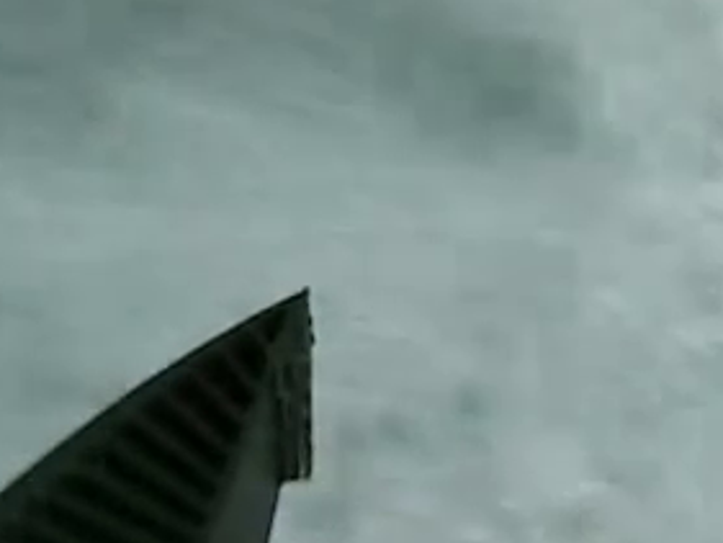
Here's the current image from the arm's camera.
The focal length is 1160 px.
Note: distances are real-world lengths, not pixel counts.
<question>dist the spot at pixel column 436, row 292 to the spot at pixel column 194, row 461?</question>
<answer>Approximately 5.8 centimetres.</answer>
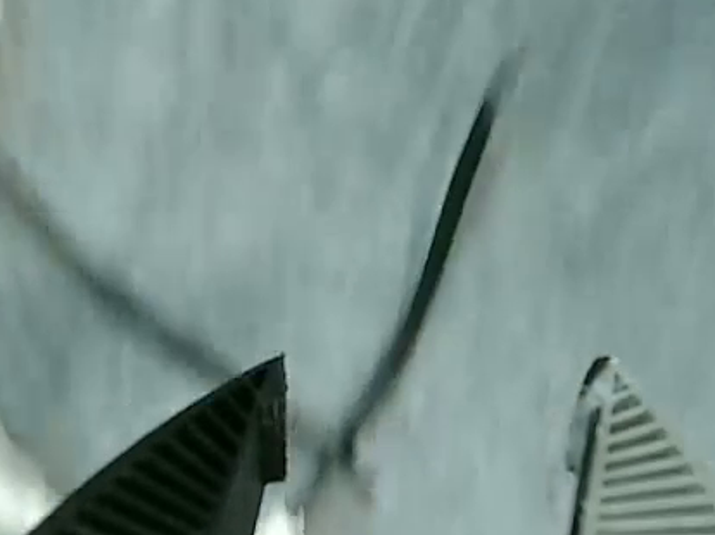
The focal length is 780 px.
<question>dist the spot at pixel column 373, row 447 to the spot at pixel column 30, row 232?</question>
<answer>Approximately 10.5 centimetres.</answer>
